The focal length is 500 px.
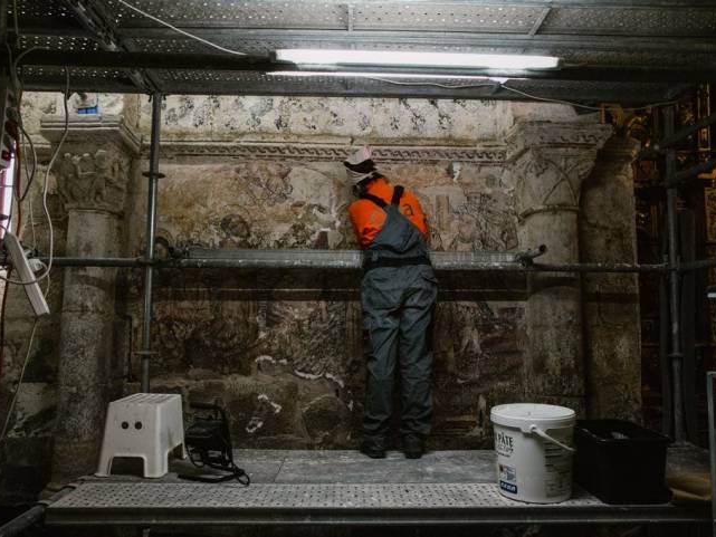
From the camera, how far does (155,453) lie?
304cm

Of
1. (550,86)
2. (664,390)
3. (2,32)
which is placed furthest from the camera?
(664,390)

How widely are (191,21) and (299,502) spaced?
2.79 metres

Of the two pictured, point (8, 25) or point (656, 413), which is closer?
point (8, 25)

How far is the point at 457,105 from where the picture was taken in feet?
15.4

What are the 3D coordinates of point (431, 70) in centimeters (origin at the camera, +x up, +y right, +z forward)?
(107, 40, 271)

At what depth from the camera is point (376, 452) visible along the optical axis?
355 cm

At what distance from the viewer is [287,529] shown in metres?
4.08

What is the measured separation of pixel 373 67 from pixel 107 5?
62.1 inches

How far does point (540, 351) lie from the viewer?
4.21m

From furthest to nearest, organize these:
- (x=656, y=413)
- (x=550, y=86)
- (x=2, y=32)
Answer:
(x=656, y=413)
(x=550, y=86)
(x=2, y=32)

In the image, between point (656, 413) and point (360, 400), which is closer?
point (360, 400)

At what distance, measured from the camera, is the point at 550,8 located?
2.73 meters

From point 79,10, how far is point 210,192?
6.48 ft

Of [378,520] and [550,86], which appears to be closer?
[378,520]

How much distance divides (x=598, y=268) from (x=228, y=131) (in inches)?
133

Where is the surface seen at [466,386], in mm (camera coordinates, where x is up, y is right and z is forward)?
(-1053, 966, 4430)

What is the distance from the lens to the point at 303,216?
15.0 feet

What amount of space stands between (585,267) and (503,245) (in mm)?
907

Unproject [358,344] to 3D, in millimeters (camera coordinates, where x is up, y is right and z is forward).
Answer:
(-675, 3, 4455)

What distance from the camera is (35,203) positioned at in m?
4.62

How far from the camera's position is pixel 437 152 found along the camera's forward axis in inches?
182

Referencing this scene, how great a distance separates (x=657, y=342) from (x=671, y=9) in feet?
20.7
